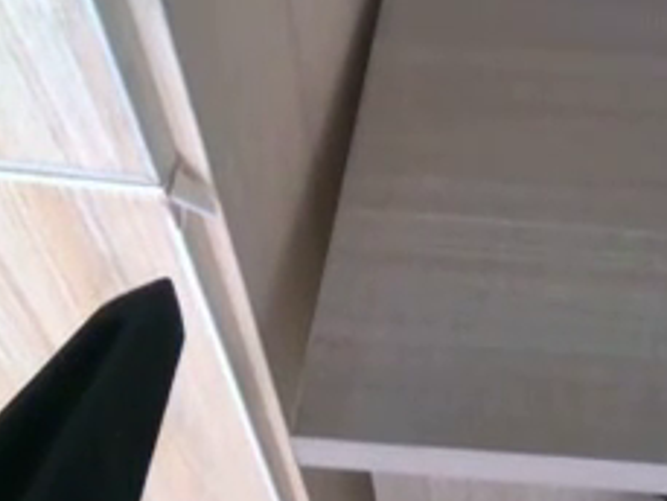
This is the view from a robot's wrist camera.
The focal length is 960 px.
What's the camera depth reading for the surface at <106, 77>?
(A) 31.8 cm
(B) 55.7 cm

(A) 31.8 cm

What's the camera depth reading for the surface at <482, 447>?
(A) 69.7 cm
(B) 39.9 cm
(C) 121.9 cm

(B) 39.9 cm

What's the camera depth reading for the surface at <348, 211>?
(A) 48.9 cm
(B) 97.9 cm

(A) 48.9 cm

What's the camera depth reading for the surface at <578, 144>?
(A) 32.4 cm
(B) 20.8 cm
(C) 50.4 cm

(C) 50.4 cm

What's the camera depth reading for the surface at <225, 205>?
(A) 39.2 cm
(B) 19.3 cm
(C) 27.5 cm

(A) 39.2 cm

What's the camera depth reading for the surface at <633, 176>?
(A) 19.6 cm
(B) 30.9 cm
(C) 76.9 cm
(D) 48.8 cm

(D) 48.8 cm

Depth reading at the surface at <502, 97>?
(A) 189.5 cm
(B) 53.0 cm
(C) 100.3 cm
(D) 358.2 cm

(B) 53.0 cm

